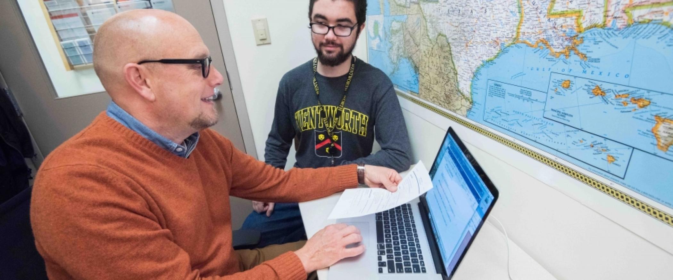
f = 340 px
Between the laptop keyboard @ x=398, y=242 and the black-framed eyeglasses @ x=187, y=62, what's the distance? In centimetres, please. 56.7 cm.
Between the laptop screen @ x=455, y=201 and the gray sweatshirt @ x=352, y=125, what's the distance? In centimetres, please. 54.4 cm.
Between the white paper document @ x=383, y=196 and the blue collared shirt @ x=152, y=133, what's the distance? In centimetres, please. 52.6 cm.
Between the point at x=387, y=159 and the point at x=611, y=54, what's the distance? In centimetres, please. 59.0 cm.
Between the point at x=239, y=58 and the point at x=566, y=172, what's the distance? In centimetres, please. 117.5 cm.
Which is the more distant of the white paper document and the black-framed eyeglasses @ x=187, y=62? The white paper document.
